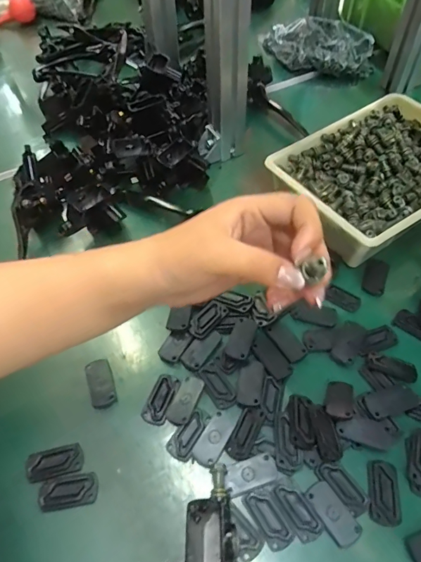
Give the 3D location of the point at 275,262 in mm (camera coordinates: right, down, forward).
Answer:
(39, -11, 242)

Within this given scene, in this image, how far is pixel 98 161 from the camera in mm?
552

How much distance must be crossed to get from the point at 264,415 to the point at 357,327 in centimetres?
13.5

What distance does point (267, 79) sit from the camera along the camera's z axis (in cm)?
65.5

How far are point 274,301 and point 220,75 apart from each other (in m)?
0.361

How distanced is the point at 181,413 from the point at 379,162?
0.375m

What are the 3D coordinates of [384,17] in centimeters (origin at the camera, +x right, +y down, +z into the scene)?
(31.0, -46.9, 72.3)

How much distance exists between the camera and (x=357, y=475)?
13.85 inches

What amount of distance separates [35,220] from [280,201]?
34.7cm

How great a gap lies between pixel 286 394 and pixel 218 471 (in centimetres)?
10.0

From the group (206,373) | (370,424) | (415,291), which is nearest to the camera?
(370,424)

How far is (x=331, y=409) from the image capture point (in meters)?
0.369

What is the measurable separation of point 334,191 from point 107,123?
324 mm

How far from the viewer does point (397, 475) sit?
356 millimetres

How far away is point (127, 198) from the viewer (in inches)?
21.50

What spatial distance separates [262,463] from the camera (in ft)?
1.156

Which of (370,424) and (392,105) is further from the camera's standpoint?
(392,105)

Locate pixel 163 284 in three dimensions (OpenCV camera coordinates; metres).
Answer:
(-0.031, 0.003, 0.273)

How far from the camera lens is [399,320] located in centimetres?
43.8

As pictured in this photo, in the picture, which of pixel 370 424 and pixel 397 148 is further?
pixel 397 148

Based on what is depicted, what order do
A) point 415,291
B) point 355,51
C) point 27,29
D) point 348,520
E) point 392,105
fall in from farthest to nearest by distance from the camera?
point 27,29 → point 355,51 → point 392,105 → point 415,291 → point 348,520

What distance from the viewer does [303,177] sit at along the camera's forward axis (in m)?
0.489

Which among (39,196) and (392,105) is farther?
(392,105)
